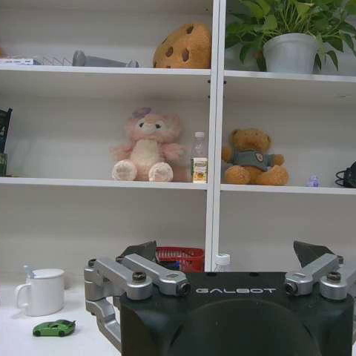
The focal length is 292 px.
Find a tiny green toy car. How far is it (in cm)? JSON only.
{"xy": [54, 326], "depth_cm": 62.1}
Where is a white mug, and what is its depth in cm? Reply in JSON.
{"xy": [43, 291], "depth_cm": 71.2}
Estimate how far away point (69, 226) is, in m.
1.081
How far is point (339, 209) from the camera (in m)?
1.103
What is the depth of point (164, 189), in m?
1.093
